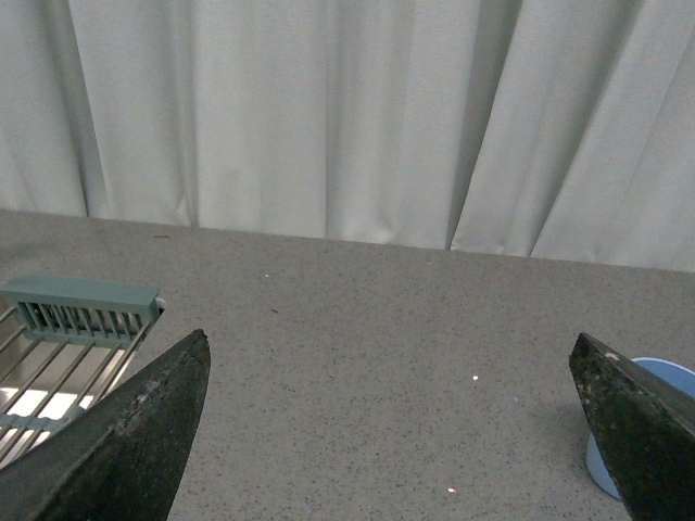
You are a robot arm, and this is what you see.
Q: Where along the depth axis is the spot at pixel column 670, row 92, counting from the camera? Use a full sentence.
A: The spot at pixel column 670, row 92 is at a depth of 53.2 centimetres.
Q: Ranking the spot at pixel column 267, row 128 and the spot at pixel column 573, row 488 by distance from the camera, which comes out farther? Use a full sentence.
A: Of the spot at pixel column 267, row 128 and the spot at pixel column 573, row 488, the one sitting further away is the spot at pixel column 267, row 128.
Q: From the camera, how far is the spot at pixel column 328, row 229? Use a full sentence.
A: The spot at pixel column 328, row 229 sits 69.1 centimetres from the camera.
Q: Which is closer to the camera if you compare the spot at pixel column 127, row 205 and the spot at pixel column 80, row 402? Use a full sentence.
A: When the spot at pixel column 127, row 205 and the spot at pixel column 80, row 402 are compared by distance to the camera, the closer is the spot at pixel column 80, row 402.
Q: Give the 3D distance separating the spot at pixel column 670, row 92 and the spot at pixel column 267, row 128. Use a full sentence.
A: The straight-line distance between the spot at pixel column 670, row 92 and the spot at pixel column 267, row 128 is 51.5 centimetres.
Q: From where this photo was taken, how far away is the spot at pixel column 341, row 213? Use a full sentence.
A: The distance from the camera to the spot at pixel column 341, row 213 comes out to 67.3 centimetres.
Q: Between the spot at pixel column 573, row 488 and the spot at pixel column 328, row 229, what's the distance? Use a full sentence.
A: The spot at pixel column 573, row 488 and the spot at pixel column 328, row 229 sit about 46.6 centimetres from each other.
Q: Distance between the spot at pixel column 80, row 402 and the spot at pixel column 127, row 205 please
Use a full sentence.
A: The 3D distance between the spot at pixel column 80, row 402 and the spot at pixel column 127, row 205 comes to 34.8 centimetres.
